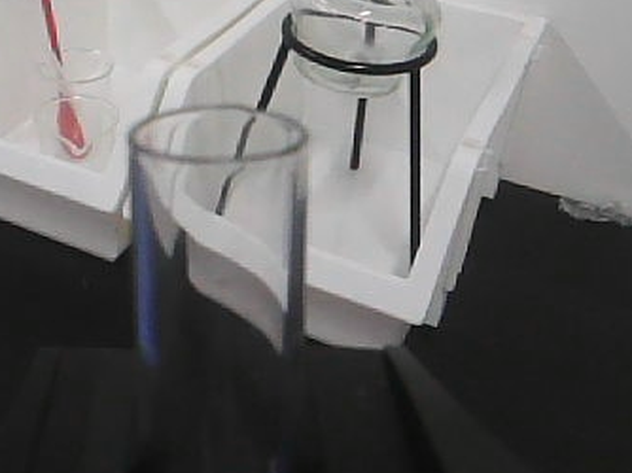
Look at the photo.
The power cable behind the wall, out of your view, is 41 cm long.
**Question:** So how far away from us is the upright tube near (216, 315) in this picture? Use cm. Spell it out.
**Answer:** Nine centimetres

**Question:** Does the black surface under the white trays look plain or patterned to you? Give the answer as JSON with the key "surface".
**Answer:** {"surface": "plain"}

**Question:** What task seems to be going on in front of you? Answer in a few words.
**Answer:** Handling laboratory glassware

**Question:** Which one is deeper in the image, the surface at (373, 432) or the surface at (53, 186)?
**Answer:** The surface at (53, 186)

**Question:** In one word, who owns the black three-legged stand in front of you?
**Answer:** Unknown

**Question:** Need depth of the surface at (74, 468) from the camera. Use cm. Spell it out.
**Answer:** Nine centimetres

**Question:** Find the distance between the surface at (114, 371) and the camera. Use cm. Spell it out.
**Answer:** Ten centimetres

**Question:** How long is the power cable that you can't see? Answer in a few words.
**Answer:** 41 cm long

